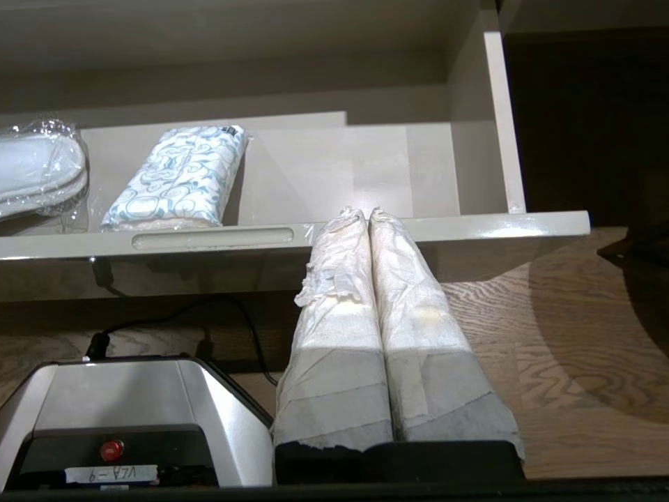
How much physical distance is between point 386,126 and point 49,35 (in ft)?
1.33

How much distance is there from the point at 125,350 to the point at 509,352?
76.2 centimetres

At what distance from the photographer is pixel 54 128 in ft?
1.86

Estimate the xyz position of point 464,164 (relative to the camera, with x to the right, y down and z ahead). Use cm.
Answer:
(14.8, -9.8, 51.0)

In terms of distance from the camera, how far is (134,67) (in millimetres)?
592

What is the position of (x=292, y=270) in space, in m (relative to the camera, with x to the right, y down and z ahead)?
(-0.038, 0.018, 0.402)

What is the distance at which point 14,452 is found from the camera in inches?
24.32

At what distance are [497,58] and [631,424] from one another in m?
0.78

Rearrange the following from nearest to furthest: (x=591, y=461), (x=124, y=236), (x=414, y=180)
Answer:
(x=124, y=236) → (x=414, y=180) → (x=591, y=461)

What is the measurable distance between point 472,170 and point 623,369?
0.64m

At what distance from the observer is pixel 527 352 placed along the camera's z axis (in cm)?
86.5

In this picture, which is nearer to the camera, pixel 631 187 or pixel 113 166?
pixel 113 166

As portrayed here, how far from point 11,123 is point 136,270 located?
14.58 inches

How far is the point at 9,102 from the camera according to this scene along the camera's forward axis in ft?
1.91

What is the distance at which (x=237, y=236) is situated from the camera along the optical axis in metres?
0.34

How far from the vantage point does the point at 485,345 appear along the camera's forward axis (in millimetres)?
872

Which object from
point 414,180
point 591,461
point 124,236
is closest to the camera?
point 124,236

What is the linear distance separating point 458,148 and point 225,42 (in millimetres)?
308

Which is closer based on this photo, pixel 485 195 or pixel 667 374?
pixel 485 195

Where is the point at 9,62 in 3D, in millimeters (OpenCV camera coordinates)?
(-407, -236, 549)

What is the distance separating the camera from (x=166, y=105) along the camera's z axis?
1.895 feet

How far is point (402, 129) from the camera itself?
565 mm

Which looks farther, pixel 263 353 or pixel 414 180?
pixel 263 353
